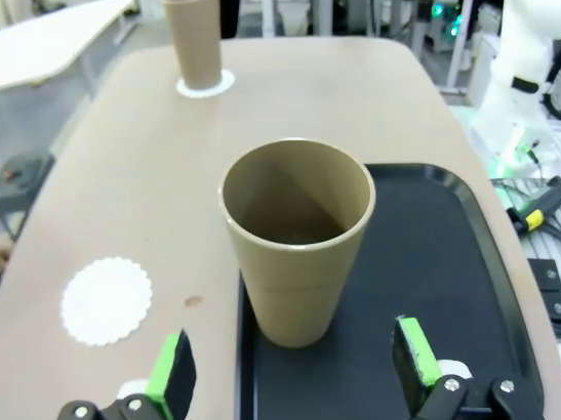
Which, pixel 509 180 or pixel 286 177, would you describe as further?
pixel 509 180

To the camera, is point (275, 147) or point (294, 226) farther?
point (294, 226)

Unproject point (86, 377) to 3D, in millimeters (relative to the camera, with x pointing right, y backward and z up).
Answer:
(-171, -279, -150)

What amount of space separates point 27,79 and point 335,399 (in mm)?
937

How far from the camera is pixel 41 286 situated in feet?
1.12

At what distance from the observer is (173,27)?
1.582 feet

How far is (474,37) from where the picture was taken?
7.467 feet

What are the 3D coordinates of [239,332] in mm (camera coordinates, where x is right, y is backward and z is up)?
(-33, -294, -100)

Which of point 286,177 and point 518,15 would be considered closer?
point 286,177

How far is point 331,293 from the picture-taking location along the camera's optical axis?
229 mm

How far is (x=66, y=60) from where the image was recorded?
760mm

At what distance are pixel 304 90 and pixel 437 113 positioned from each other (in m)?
0.21

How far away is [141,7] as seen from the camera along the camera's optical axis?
3.18 meters

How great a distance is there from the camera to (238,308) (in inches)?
12.28

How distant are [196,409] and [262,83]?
19.23 inches

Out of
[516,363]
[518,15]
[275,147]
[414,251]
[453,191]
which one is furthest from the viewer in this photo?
[518,15]

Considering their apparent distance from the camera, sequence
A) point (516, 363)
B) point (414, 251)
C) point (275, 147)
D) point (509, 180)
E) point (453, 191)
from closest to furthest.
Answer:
point (275, 147) → point (516, 363) → point (414, 251) → point (453, 191) → point (509, 180)

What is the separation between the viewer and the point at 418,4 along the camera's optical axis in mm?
1713

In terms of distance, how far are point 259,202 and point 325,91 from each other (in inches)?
14.68

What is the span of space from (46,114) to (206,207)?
8.116 feet

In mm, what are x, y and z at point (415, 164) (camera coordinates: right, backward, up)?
(162, -427, 54)

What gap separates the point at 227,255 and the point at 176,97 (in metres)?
0.32

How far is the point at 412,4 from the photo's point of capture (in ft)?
5.86
